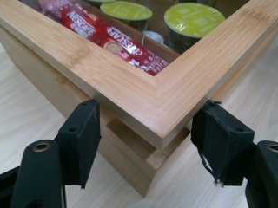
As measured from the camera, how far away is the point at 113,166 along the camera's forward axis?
166mm

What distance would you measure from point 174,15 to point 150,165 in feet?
0.45

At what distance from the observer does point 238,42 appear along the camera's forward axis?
102 mm

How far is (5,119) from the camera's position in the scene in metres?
0.19

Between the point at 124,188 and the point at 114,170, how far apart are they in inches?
0.70

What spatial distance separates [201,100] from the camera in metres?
0.08

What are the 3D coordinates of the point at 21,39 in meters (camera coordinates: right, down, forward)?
(-0.083, -0.046, 0.129)

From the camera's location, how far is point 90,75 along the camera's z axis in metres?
0.09

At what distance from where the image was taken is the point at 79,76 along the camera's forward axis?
0.292 feet

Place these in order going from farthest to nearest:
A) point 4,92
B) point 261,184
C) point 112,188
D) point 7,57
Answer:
point 7,57 > point 4,92 > point 112,188 > point 261,184

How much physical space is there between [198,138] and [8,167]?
0.17 meters

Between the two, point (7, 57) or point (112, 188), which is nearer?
point (112, 188)

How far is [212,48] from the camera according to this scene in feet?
0.33

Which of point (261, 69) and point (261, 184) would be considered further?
point (261, 69)

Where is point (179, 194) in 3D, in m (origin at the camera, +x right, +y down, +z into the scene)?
(0.033, 0.075, 0.157)

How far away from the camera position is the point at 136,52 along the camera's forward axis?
0.15 m

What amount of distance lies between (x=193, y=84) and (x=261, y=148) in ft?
0.12
